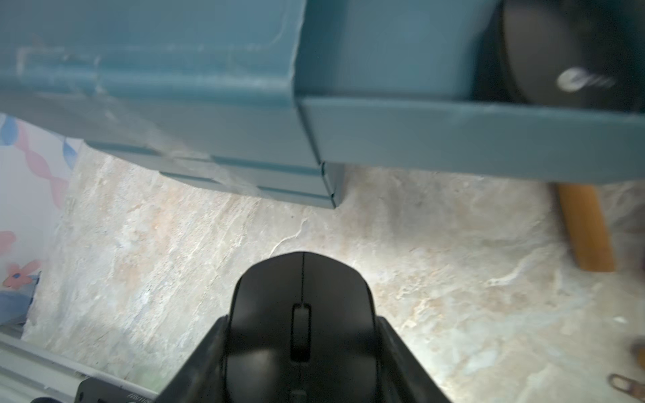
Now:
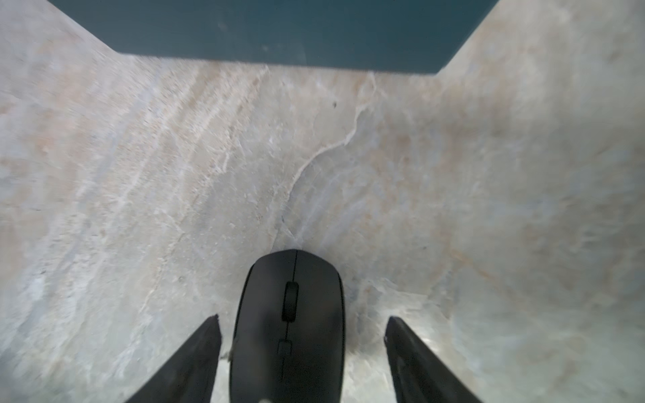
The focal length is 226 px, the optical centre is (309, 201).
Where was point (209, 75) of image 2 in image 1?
[236, 197]
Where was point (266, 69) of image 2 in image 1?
[261, 197]
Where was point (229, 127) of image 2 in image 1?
[243, 224]
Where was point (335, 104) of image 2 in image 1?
[292, 216]
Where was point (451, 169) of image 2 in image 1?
[343, 253]
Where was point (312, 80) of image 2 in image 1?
[282, 204]
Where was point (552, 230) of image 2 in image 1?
[387, 287]
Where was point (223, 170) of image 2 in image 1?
[238, 245]
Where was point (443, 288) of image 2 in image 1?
hidden
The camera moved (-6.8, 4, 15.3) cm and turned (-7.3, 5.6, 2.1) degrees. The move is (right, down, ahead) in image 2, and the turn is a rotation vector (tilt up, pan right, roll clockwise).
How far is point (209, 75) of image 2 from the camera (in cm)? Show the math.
Same point in image 1: (236, 197)
Lens distortion: small, but non-square pixels can throw off triangulation
Depth ≈ 15.4 cm
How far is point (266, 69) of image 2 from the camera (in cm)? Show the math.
Same point in image 1: (261, 197)
Lens distortion: small, but non-square pixels can throw off triangulation
Depth ≈ 15.0 cm
